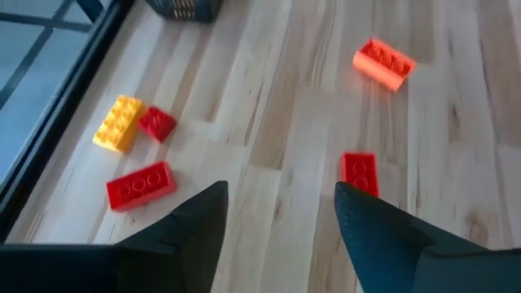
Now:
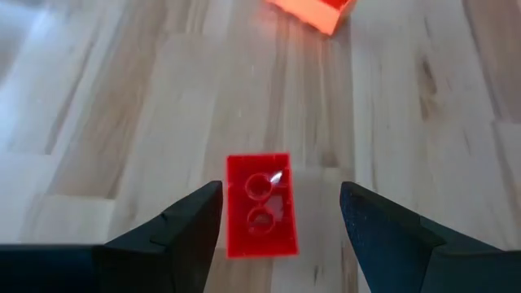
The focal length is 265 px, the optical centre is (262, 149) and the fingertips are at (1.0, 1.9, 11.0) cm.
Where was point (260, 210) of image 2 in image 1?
[360, 179]
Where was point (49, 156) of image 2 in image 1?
[245, 147]
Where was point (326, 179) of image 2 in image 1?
[391, 170]
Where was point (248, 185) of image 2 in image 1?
[354, 167]
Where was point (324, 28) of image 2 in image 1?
[392, 87]
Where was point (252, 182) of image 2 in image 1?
[356, 166]
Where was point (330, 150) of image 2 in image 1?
[393, 155]
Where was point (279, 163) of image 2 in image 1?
[369, 158]
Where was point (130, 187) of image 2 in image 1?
[288, 165]
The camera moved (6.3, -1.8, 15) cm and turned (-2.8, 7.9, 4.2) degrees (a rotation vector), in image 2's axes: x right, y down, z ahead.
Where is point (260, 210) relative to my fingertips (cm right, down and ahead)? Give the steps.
In image 1: (360, 179)
Lens distortion: small
With the camera's turn undone = (360, 179) rotated by (2.8, -7.9, -4.2) degrees = (321, 159)
Parallax in x = 321 − 260 = 61 px
Pixels from centre = 321 − 262 = 59 px
Depth = (focal length × move right − pixels from centre × move ahead) / parallax = (265 × 6.3 − 59 × 15) / 61 = (1669.5 − 885) / 61 = 784.5 / 61 = 12.9 cm
Right of the camera = (x − centre x) × depth / focal length = (260 − 262) × 12.9 / 265 = -0.1 cm
Down from the camera = (y − centre y) × depth / focal length = (210 − 149) × 12.9 / 265 = 3.0 cm
From the fingertips = (right, down, depth) − fingertips = (-0.1, 3.0, 12.9) − (1.0, 1.9, 11.0) = (-1.1, 1.1, 1.9) cm
Between the fingers? maybe
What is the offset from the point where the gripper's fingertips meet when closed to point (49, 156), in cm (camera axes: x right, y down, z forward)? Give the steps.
In image 1: (245, 147)
Lens distortion: small
With the camera's turn undone = (245, 147) rotated by (2.8, -7.9, -4.2) degrees = (207, 137)
Parallax in x = 207 − 49 = 158 px
Pixels from centre = 207 − 262 = -55 px
Depth = (focal length × move right − pixels from centre × move ahead) / parallax = (265 × 6.3 − (-55) × 15) / 158 = (1669.5 − (-825)) / 158 = 2494.5 / 158 = 15.8 cm
Right of the camera ≈ -12.9 cm
Down from the camera ≈ 0.5 cm
From the fingertips = (right, down, depth) − fingertips = (-12.9, 0.5, 15.8) − (1.0, 1.9, 11.0) = (-13.9, -1.4, 4.8) cm
Between the fingers? no
